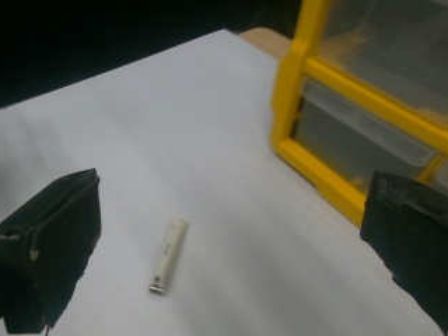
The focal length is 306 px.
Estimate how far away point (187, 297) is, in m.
0.244
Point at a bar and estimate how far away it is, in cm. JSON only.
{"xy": [167, 255], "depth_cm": 25.8}
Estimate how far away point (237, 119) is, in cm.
38.2
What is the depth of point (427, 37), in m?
0.185
